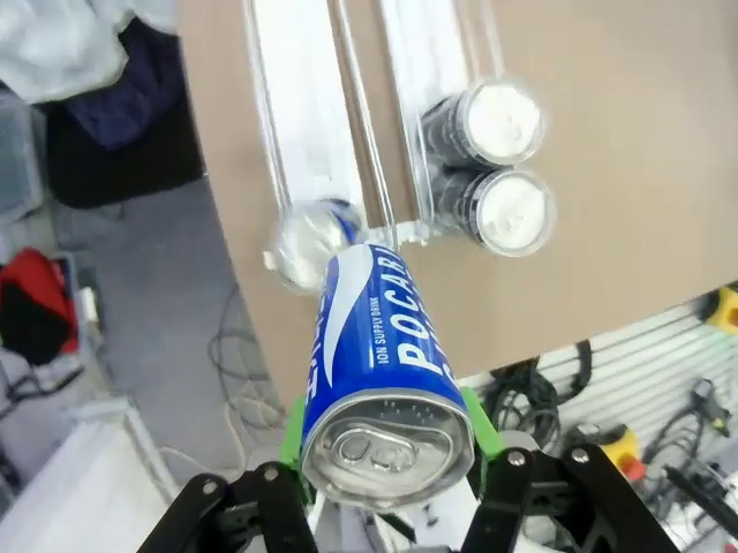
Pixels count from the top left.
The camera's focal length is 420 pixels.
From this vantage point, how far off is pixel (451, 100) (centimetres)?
26.0 cm
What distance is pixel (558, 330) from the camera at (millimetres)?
446 mm
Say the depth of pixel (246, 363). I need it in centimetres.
136.8 cm
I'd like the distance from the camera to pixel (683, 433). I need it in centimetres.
70.7 cm
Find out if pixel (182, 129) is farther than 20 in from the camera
yes
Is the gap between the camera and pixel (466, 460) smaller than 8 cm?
no
